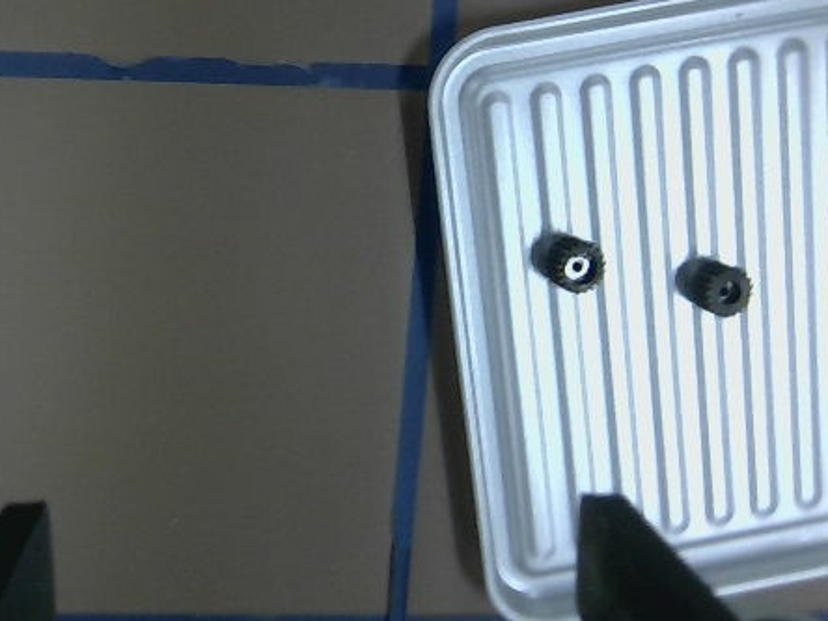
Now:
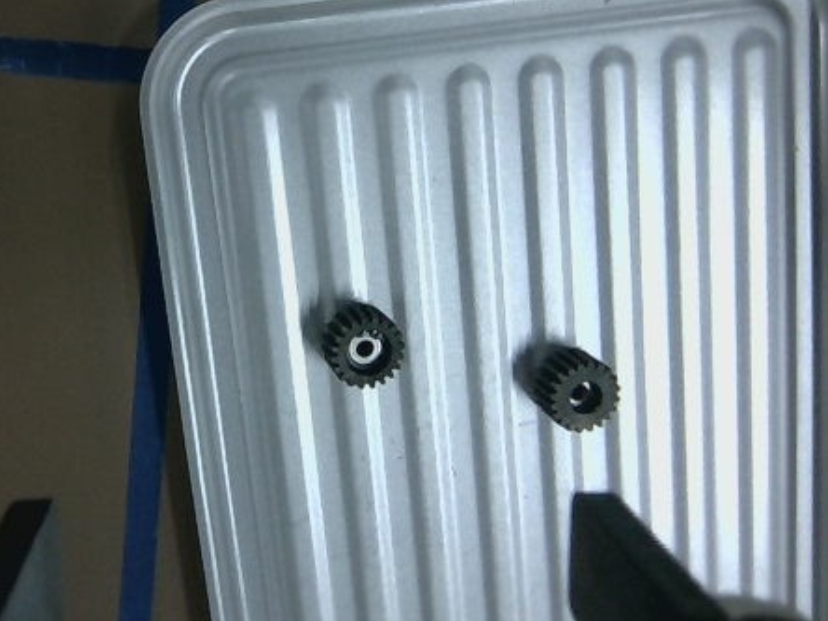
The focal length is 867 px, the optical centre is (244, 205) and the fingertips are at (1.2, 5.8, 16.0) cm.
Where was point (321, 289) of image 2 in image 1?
[543, 227]
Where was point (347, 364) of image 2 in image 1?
[565, 278]
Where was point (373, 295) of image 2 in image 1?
[579, 229]
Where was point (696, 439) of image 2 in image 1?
[803, 322]
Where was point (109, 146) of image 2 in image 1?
[398, 135]
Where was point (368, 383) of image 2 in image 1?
[581, 290]
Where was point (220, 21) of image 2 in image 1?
[480, 45]
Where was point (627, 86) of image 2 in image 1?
[753, 75]
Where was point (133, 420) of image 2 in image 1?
[408, 327]
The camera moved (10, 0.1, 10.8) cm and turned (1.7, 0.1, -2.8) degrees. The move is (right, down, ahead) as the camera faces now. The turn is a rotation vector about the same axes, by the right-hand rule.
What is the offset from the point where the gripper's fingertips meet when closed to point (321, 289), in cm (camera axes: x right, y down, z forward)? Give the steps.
Same point in image 1: (543, 227)
Lens distortion: small
With the camera's turn undone = (543, 227) rotated by (-1.7, -0.1, 2.8) degrees = (540, 267)
Parallax in x = 540 - 321 = 219 px
Pixels from centre = 540 - 244 = 296 px
Depth = (focal length * move right - pixels from centre * move ahead) / parallax = (867 * 10 - 296 * 10.8) / 219 = (8670 - 3196.8) / 219 = 5473.2 / 219 = 25.0 cm
Right of the camera = (x - centre x) * depth / focal length = (321 - 244) * 25.0 / 867 = 2.2 cm
Down from the camera = (y - centre y) * depth / focal length = (289 - 205) * 25.0 / 867 = 2.4 cm
Offset = (right, down, depth) - fingertips = (2.2, 2.4, 25.0) - (1.2, 5.8, 16.0) = (1.0, -3.4, 9.0) cm
Between the fingers? no
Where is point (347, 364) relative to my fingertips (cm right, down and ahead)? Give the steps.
Same point in image 1: (565, 278)
Lens distortion: small
With the camera's turn undone = (565, 278) rotated by (-1.7, -0.1, 2.8) degrees = (560, 320)
Parallax in x = 560 - 347 = 213 px
Pixels from centre = 560 - 244 = 316 px
Depth = (focal length * move right - pixels from centre * move ahead) / parallax = (867 * 10 - 316 * 10.8) / 213 = (8670 - 3412.8) / 213 = 5257.2 / 213 = 24.7 cm
Right of the camera = (x - centre x) * depth / focal length = (347 - 244) * 24.7 / 867 = 2.9 cm
Down from the camera = (y - centre y) * depth / focal length = (364 - 205) * 24.7 / 867 = 4.5 cm
Offset = (right, down, depth) - fingertips = (2.9, 4.5, 24.7) - (1.2, 5.8, 16.0) = (1.7, -1.3, 8.7) cm
Between the fingers? no
